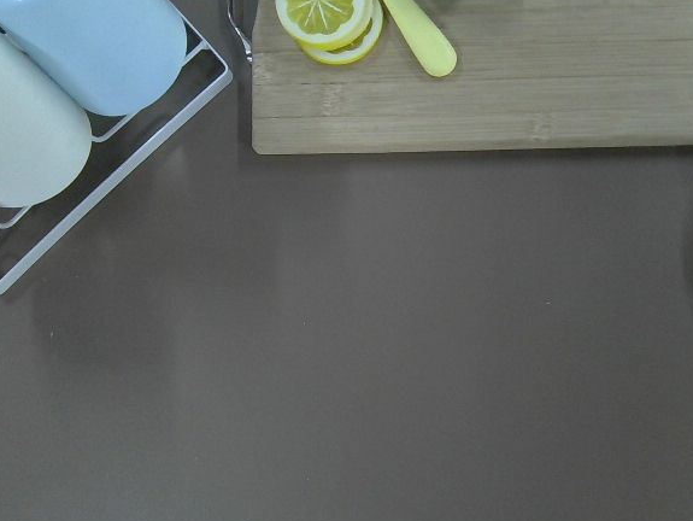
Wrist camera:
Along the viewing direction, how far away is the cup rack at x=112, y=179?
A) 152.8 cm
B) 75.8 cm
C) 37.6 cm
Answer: C
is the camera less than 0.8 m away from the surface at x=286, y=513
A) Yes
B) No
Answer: A
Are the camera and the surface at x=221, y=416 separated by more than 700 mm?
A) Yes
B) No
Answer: B
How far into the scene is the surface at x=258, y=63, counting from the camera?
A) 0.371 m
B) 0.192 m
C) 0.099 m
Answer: A
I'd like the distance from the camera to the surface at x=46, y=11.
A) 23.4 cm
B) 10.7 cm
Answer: A
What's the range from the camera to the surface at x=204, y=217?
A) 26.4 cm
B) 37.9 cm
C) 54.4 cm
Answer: B
